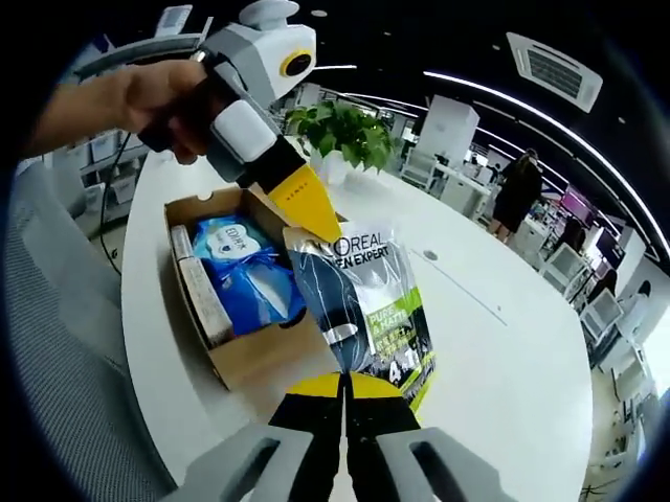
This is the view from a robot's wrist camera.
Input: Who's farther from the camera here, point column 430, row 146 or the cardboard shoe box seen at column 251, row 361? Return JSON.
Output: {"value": "point column 430, row 146"}
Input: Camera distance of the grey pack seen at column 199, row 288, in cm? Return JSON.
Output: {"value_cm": 19.5}
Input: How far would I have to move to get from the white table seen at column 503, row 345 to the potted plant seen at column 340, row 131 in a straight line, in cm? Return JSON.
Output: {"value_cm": 69.2}
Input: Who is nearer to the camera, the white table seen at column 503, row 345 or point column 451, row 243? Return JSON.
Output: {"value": "white table seen at column 503, row 345"}
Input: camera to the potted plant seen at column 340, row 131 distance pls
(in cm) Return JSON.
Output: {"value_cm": 57.5}
